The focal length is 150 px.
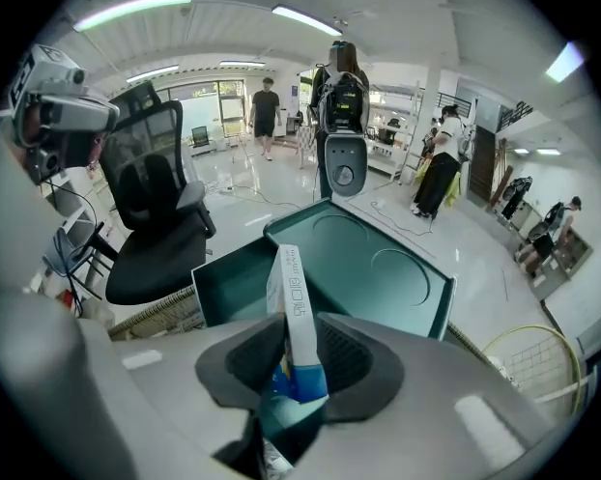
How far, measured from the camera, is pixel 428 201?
1462mm

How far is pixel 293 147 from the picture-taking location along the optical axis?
413.1 centimetres

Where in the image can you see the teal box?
(231, 280)

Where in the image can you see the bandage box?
(293, 312)

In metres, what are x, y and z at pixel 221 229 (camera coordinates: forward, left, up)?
(1.378, 0.807, 0.109)

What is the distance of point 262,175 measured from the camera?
2.352 meters

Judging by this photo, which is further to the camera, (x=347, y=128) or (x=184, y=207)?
(x=347, y=128)

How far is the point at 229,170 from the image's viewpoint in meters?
2.561

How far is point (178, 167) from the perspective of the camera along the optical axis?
517 millimetres

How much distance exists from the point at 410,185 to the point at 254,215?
9.832 ft

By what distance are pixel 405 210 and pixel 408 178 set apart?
1457 mm

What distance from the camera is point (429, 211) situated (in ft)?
4.993

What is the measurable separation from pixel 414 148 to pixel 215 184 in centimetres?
377.5

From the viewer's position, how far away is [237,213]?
1.552 metres

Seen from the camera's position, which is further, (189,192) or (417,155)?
(417,155)

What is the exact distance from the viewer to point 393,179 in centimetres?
258.7

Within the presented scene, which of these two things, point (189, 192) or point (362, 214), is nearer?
point (189, 192)

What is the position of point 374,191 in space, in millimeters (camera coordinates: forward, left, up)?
(2049, -1149, 752)

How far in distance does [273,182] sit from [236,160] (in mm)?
1777
